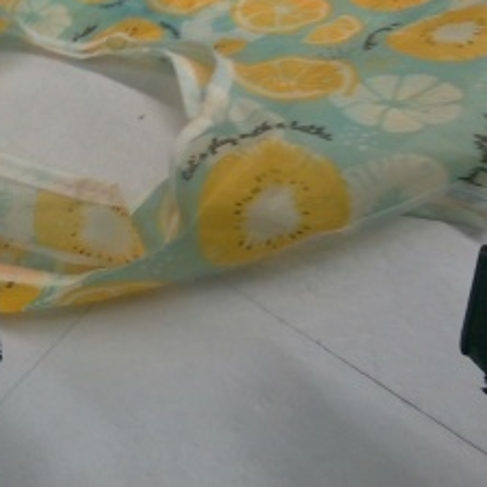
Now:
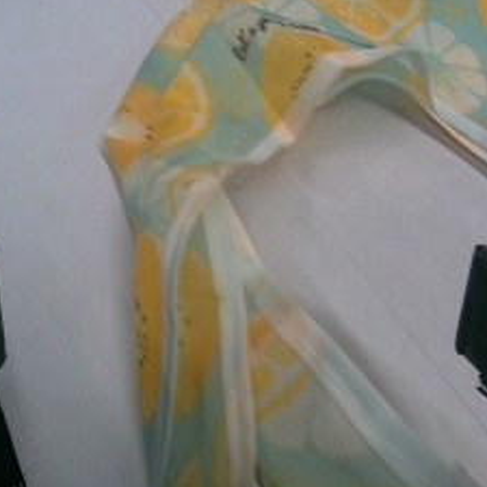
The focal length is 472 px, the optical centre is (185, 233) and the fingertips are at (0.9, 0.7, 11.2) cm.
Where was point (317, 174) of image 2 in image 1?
out of view
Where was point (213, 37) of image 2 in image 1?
out of view
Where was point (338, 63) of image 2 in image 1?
out of view
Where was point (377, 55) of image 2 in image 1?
out of view
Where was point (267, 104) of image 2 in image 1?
out of view
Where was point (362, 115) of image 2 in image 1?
[1, 58]
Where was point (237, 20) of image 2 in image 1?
out of view
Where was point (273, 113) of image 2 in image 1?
out of view
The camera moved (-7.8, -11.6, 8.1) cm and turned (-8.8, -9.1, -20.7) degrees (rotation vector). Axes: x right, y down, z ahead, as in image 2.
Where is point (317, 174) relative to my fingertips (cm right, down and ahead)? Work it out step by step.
In image 1: out of view, so can't triangulate
Depth by eye ~ 15.7 cm
Right of the camera = (x - centre x) * depth / focal length = (317 - 185) * 15.7 / 472 = 4.4 cm
Down from the camera = (y - centre y) * depth / focal length = (174 - 233) * 15.7 / 472 = -2.0 cm
From the fingertips = (right, down, depth) - fingertips = (4.4, -2.0, 15.7) - (0.9, 0.7, 11.2) = (3.5, -2.7, 4.5) cm
Between the fingers? no
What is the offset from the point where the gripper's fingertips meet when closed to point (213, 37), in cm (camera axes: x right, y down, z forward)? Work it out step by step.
In image 1: out of view, so can't triangulate
Depth by eye ~ 15.4 cm
Right of the camera = (x - centre x) * depth / focal length = (213 - 185) * 15.4 / 472 = 0.9 cm
Down from the camera = (y - centre y) * depth / focal length = (37 - 233) * 15.4 / 472 = -6.4 cm
From the fingertips = (right, down, depth) - fingertips = (0.9, -6.4, 15.4) - (0.9, 0.7, 11.2) = (0.0, -7.1, 4.2) cm
Between the fingers? no
